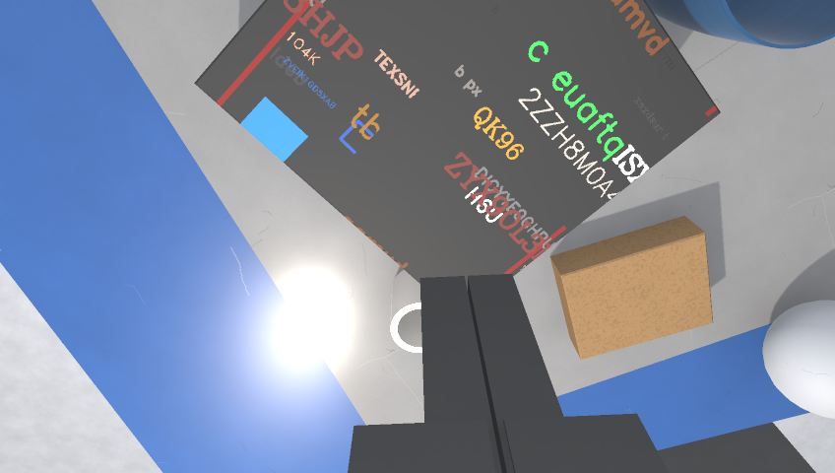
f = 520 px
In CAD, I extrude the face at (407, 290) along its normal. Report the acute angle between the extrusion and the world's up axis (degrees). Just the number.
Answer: 89
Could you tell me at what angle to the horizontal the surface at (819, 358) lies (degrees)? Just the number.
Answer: 62
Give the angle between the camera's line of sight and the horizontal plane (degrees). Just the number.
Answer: 64
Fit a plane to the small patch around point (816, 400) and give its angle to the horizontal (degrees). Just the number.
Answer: 50
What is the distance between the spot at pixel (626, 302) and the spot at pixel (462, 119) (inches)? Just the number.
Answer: 6
